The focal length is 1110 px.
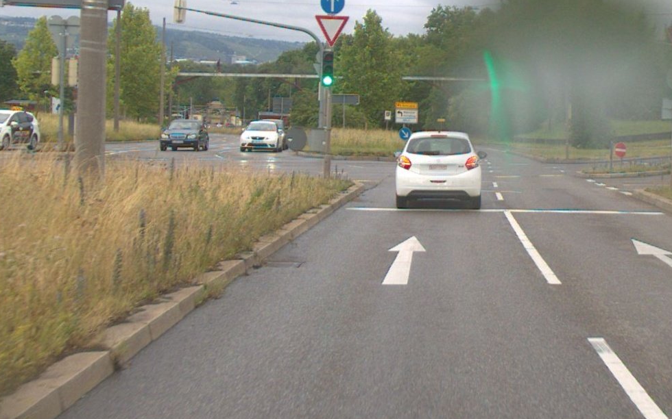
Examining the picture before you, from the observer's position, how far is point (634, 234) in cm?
1634

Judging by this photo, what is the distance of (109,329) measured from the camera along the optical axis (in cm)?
740

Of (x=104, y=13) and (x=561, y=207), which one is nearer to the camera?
(x=104, y=13)

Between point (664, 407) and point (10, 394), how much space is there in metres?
3.49

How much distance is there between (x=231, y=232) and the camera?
12.9 meters

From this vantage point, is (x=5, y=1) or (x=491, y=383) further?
(x=5, y=1)

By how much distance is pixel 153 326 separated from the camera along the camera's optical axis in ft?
27.1

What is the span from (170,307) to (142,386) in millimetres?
2167

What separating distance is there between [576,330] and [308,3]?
1922 cm

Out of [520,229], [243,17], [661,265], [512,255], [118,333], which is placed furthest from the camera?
[243,17]

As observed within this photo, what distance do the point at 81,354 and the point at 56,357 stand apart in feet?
1.11

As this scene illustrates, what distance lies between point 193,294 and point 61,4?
7448 mm

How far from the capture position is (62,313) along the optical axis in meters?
7.67

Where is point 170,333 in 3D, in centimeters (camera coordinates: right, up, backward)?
(-122, -88, -855)

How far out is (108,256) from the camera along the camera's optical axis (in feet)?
29.4

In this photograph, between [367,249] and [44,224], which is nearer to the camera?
[44,224]

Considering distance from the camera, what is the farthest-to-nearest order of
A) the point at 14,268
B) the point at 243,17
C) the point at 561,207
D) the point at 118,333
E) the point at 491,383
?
the point at 243,17
the point at 561,207
the point at 14,268
the point at 118,333
the point at 491,383

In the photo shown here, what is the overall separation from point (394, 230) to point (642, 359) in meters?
9.53

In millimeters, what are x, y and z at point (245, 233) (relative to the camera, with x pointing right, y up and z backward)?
(-1025, -259, -12974)

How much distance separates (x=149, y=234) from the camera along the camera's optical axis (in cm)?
1037

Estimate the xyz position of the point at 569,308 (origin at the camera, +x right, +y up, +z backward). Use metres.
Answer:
(2.04, -0.83, -9.59)

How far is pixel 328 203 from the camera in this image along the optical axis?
20.6 metres

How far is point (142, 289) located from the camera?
9.40m
